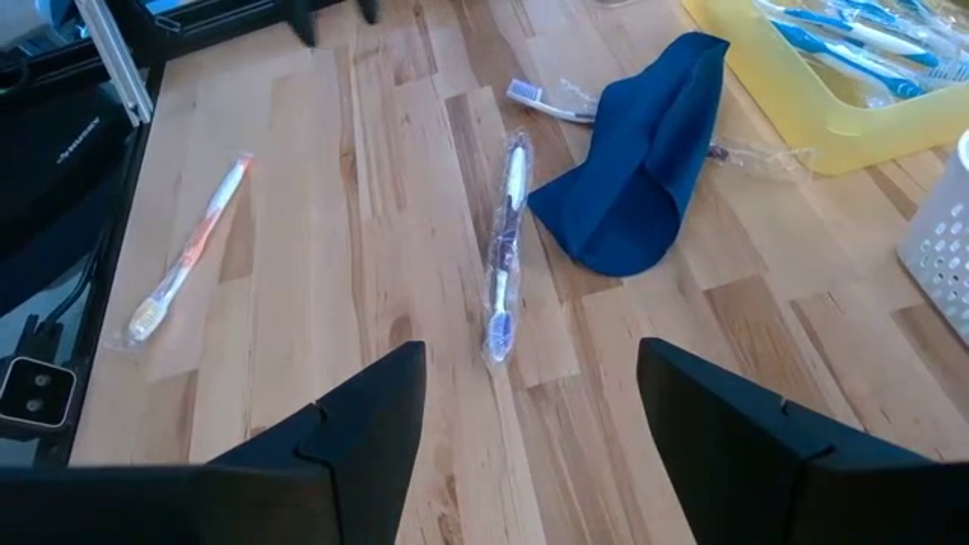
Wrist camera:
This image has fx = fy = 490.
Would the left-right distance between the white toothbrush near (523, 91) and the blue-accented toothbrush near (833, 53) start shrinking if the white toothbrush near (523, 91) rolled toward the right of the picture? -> Yes.
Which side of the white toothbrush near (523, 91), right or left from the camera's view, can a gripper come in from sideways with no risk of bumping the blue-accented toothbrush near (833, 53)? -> Left.
